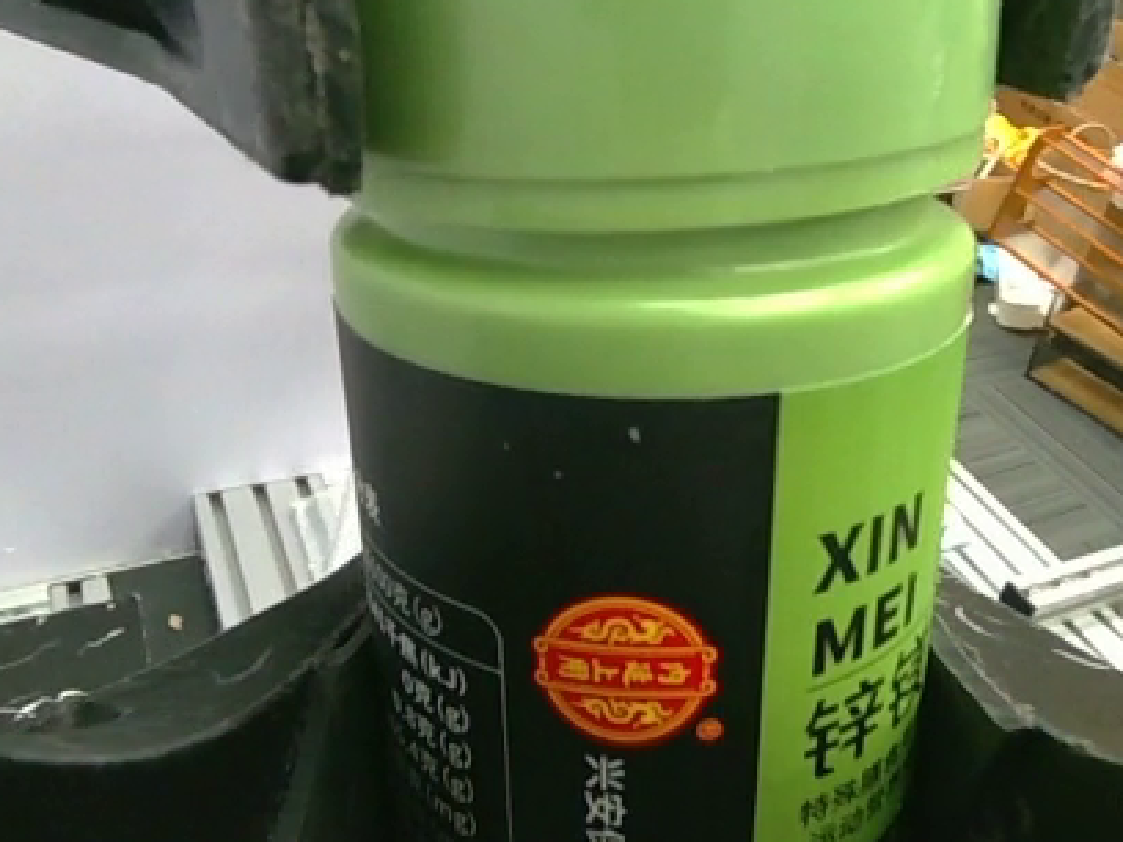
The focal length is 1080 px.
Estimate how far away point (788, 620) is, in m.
0.076
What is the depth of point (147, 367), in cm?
67.6
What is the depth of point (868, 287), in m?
0.069
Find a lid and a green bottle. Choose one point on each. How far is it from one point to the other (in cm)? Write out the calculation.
Lid: pixel (728, 48), depth: about 5.9 cm
Green bottle: pixel (653, 268), depth: about 6.6 cm
Gap in the image plane: about 1.2 cm
Depth gap = 6.6 - 5.9 = 0.7 cm
Total distance = sqrt(gap in the image plane^2 + depth gap^2) = sqrt(1.2^2 + 0.7^2) = 1.4 cm
